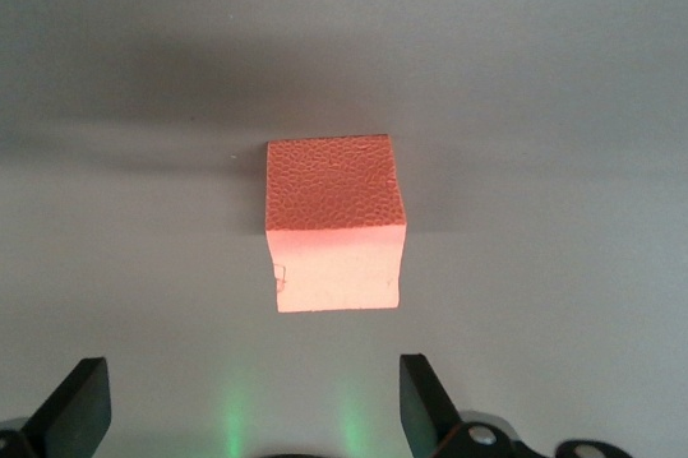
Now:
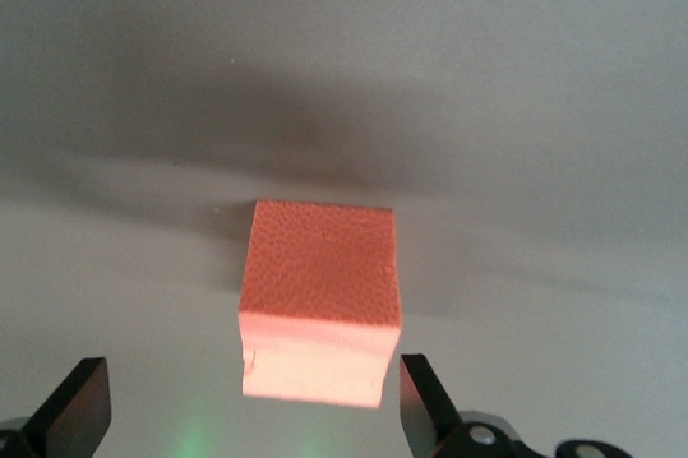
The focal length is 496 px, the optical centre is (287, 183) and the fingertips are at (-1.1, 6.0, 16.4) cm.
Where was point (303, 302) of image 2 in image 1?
[320, 216]
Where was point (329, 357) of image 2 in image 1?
[349, 263]
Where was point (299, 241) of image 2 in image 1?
[310, 170]
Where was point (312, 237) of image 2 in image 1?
[320, 165]
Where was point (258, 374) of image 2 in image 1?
[290, 290]
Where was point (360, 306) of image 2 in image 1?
[369, 213]
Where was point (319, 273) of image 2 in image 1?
[331, 192]
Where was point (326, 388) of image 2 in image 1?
[349, 295]
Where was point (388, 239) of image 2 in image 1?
[387, 158]
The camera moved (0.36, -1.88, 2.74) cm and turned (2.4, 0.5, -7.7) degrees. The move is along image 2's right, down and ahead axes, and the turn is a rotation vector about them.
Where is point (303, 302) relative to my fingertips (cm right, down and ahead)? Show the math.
Same point in image 1: (320, 216)
Lens distortion: small
With the camera's turn undone = (320, 216) rotated by (-2.4, -0.5, 7.7) degrees = (310, 241)
Disparity in y = 241 - 302 = -61 px
Pixels from centre = 241 - 183 = 58 px
Depth = (focal length * move down - pixels from centre * move ahead) / disparity = (496 * (-1.88) - 58 * 2.74) / (-61) = (-932.48 - 158.92) / (-61) = -1091.4 / (-61) = 17.9 cm
Right of the camera = (x - centre x) * depth / focal length = (303 - 287) * 17.9 / 496 = 0.6 cm
Down from the camera = (y - centre y) * depth / focal length = (302 - 183) * 17.9 / 496 = 4.3 cm
From the fingertips = (right, down, depth) - fingertips = (0.6, 4.3, 17.9) - (-1.1, 6.0, 16.4) = (1.7, -1.7, 1.5) cm
Would closing now pinch that exact spot? no
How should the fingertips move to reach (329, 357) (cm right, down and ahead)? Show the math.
Same point in image 1: (349, 263)
Lens distortion: small
With the camera's turn undone = (349, 263) rotated by (-2.4, -0.5, 7.7) degrees = (332, 292)
Disparity in y = 292 - 357 = -65 px
Pixels from centre = 292 - 183 = 109 px
Depth = (focal length * move down - pixels from centre * move ahead) / disparity = (496 * (-1.88) - 109 * 2.74) / (-65) = (-932.48 - 298.66) / (-65) = -1231.14 / (-65) = 18.9 cm
Right of the camera = (x - centre x) * depth / focal length = (329 - 287) * 18.9 / 496 = 1.6 cm
Down from the camera = (y - centre y) * depth / focal length = (357 - 183) * 18.9 / 496 = 6.6 cm
From the fingertips = (right, down, depth) - fingertips = (1.6, 6.6, 18.9) - (-1.1, 6.0, 16.4) = (2.7, 0.6, 2.5) cm
Would closing now pinch that exact spot? no
